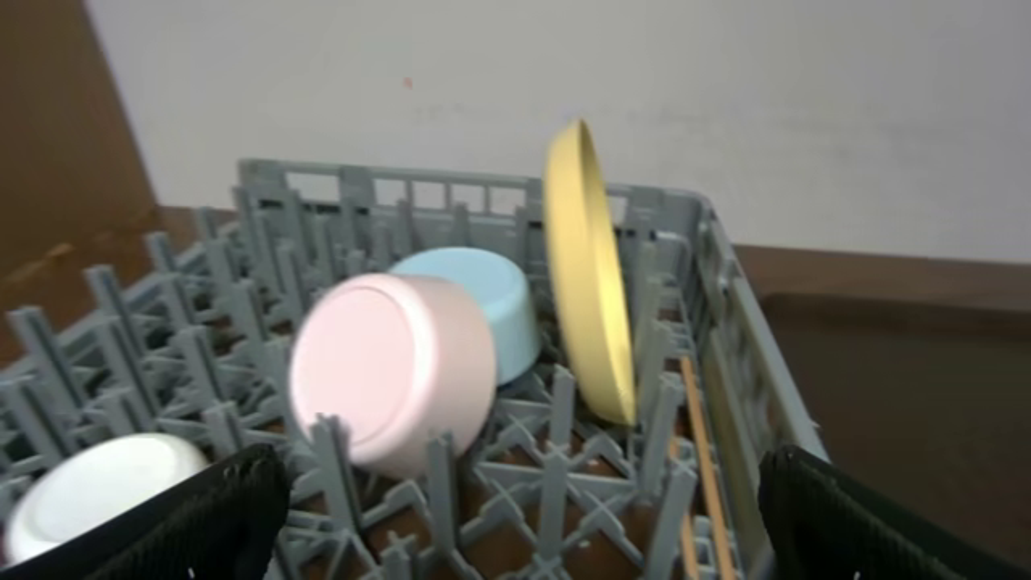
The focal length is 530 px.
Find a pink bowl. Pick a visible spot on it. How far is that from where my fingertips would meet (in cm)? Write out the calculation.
Where the fingertips would meet: at (513, 477), depth ≈ 9.5 cm
Pink bowl: at (392, 364), depth ≈ 26.2 cm
Ahead = object depth − fingertip depth = 26.2 − 9.5 = 16.7 cm
Right of the fingertips ≈ -6.2 cm
Down from the fingertips ≈ 0.3 cm
Distance = √(ahead² + right² + down²) = √(16.7² + (-6.2)² + 0.3²) = 17.8 cm
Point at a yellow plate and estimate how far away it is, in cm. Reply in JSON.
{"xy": [577, 223], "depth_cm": 24.0}
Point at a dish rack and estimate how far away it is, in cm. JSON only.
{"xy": [553, 458], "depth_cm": 23.2}
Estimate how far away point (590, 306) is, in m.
0.242
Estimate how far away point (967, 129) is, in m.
0.533
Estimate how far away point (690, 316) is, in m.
0.457
